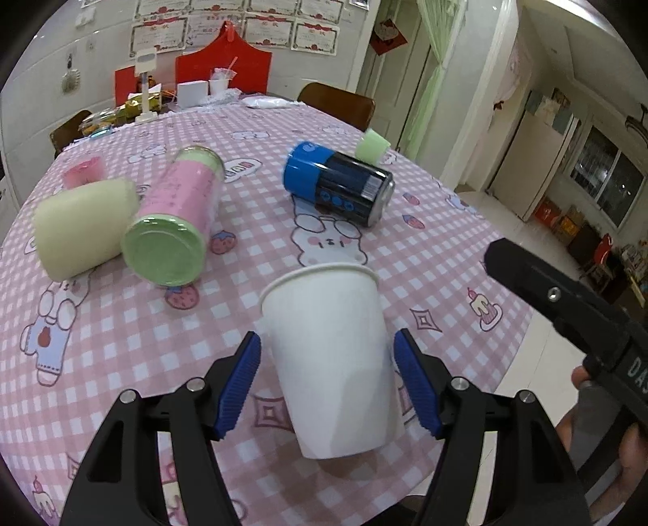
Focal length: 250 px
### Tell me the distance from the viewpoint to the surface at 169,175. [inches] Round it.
7 inches

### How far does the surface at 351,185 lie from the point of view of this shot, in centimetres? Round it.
24 centimetres

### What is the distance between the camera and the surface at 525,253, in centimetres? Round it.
8 centimetres

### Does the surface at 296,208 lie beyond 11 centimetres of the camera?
yes

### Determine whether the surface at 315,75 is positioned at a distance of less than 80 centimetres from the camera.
no

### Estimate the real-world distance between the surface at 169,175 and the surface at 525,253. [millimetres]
240 millimetres

